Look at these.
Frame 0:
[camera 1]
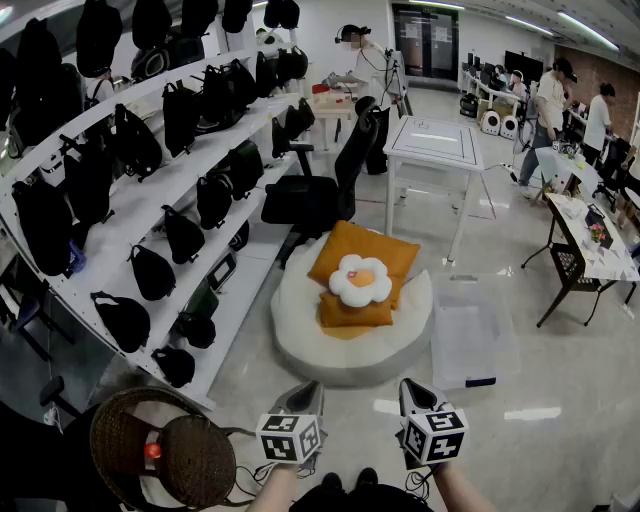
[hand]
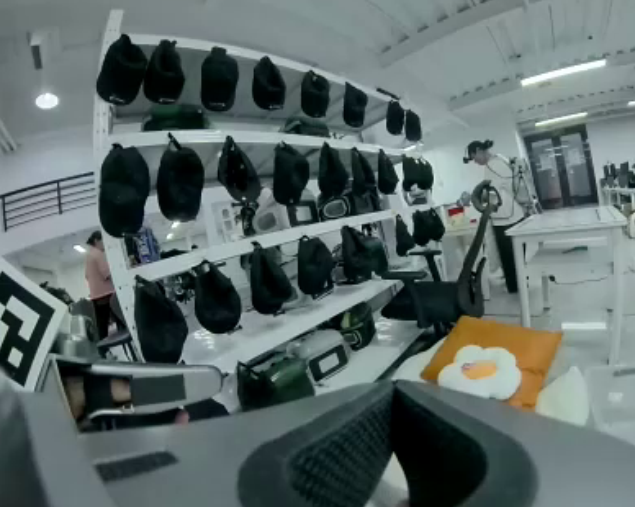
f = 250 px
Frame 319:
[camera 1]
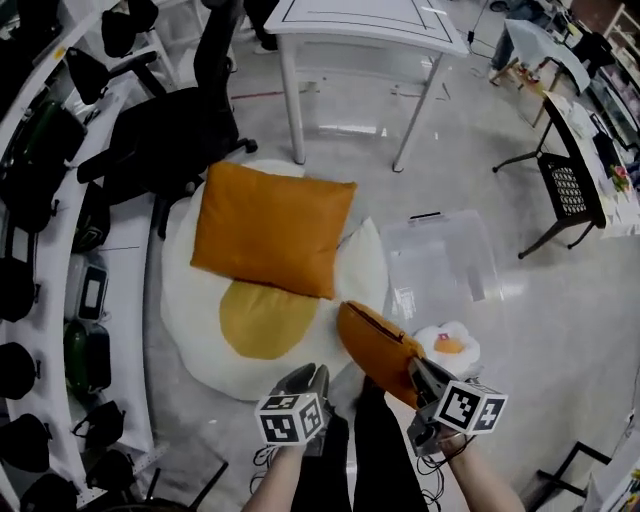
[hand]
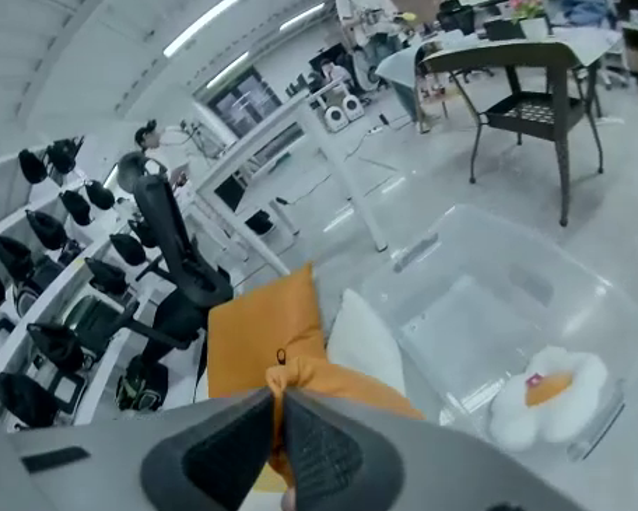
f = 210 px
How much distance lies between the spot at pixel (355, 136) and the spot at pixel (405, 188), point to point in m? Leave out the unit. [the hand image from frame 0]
0.94
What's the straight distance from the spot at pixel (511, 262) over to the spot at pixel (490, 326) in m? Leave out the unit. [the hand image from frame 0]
1.47
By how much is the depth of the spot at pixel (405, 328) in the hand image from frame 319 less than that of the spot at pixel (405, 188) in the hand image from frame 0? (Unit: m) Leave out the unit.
0.91
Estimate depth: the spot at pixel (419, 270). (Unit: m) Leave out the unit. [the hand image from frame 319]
0.69
